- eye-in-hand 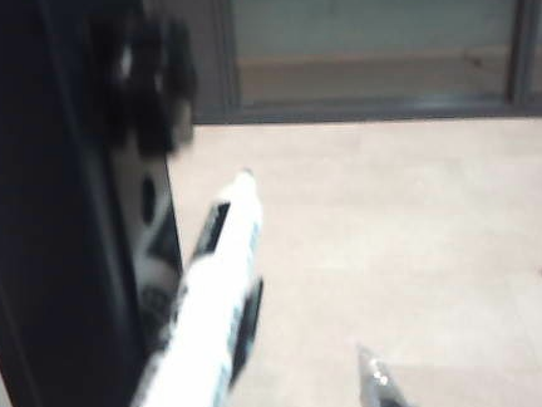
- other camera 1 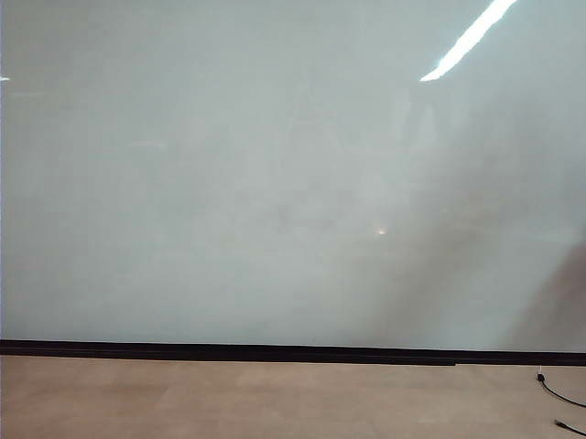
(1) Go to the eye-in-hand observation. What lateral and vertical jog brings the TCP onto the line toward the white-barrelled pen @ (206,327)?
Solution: right 0.4cm, up 0.2cm
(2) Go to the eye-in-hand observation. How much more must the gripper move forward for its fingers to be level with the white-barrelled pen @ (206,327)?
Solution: 1.1cm
